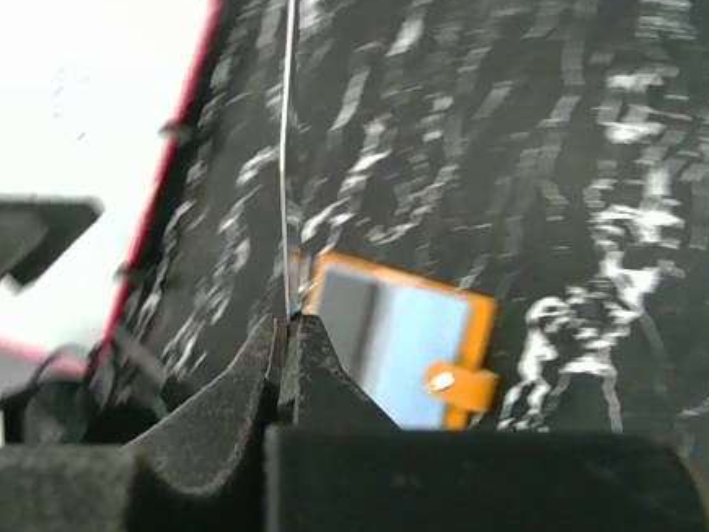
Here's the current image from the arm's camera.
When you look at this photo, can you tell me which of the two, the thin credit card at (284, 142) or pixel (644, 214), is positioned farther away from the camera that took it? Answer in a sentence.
The thin credit card at (284, 142), it's more distant.
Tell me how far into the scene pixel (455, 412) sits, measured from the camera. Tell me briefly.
42.9 centimetres or so.
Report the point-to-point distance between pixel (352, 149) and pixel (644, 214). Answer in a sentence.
I'd say 23.4 centimetres.
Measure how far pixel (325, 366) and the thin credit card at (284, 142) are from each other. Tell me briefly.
Roughly 50.9 centimetres.
